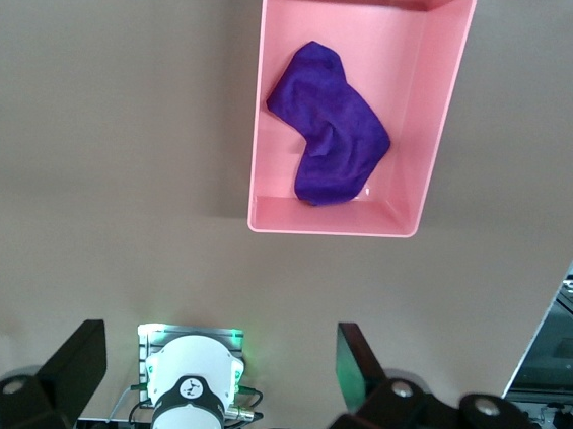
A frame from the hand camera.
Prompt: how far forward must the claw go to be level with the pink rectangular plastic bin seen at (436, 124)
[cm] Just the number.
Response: 34.7

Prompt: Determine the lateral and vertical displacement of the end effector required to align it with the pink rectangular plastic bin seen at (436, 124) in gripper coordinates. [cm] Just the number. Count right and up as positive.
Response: [+25.1, +10.1]

